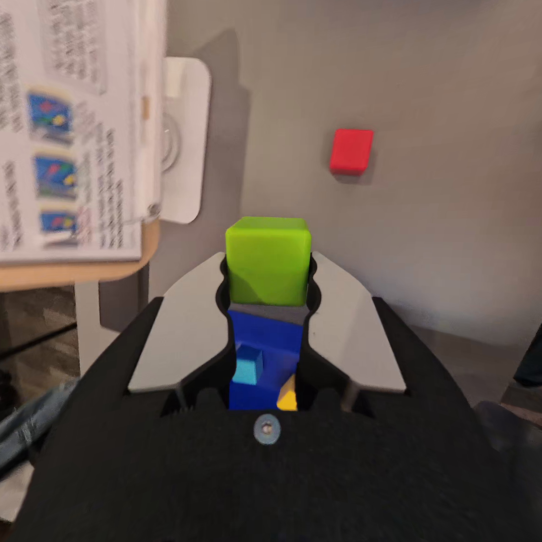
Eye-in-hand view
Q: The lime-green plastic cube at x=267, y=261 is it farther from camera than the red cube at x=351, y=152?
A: no
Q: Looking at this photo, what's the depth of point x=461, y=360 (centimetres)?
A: 31.6 centimetres
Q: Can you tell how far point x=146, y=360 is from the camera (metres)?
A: 0.067 metres
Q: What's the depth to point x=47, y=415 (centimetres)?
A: 84.0 centimetres
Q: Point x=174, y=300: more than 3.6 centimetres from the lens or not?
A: yes
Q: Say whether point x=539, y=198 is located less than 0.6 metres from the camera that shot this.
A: yes
